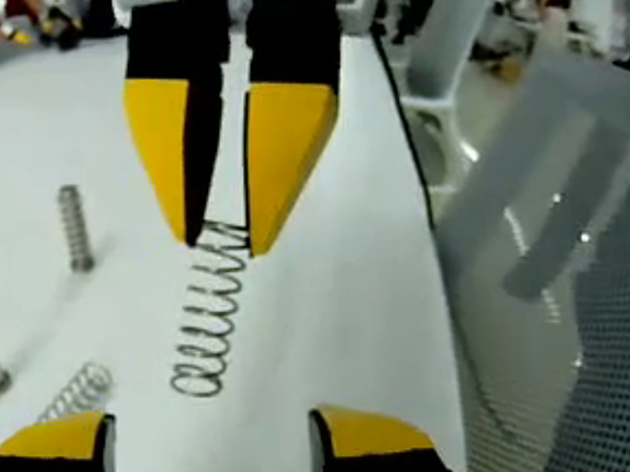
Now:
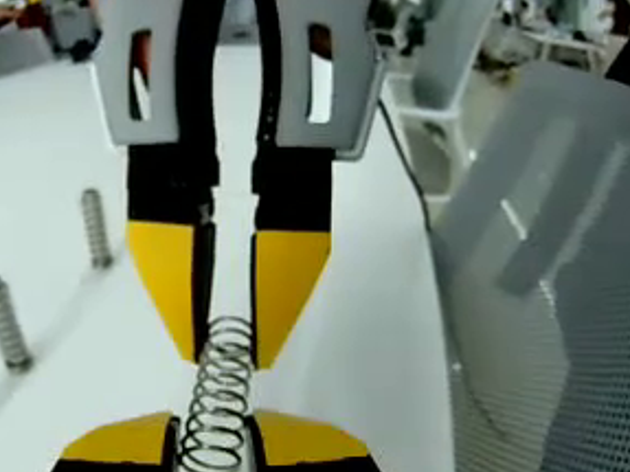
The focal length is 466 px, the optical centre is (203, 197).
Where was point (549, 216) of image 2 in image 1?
[563, 214]
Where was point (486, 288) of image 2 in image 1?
[493, 288]
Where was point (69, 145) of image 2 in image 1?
[51, 137]
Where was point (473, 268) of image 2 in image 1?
[479, 267]
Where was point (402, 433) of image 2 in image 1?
hidden
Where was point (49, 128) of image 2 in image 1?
[32, 119]
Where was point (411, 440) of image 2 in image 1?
hidden
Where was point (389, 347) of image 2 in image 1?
[393, 360]
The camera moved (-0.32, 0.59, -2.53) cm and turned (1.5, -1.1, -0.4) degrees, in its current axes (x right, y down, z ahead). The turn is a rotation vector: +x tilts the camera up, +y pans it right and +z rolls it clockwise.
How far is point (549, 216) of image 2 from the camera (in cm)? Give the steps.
In image 1: (563, 214)
Lens distortion: too large to triangulate
Depth ≈ 21.6 cm
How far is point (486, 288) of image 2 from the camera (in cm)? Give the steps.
In image 1: (493, 288)
Lens distortion: too large to triangulate
Depth ≈ 24.9 cm
